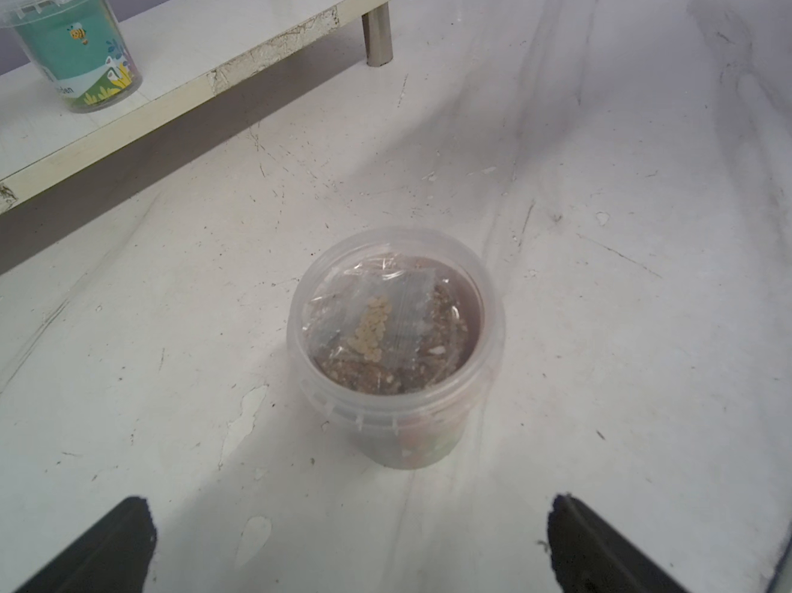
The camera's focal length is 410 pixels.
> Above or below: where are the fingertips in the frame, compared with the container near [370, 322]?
below
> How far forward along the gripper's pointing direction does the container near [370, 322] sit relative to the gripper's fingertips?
roughly 5.1 centimeters
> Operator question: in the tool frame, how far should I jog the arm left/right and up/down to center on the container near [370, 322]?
right 0.5 centimeters, up 2.0 centimeters
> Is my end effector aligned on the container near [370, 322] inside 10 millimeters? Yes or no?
no
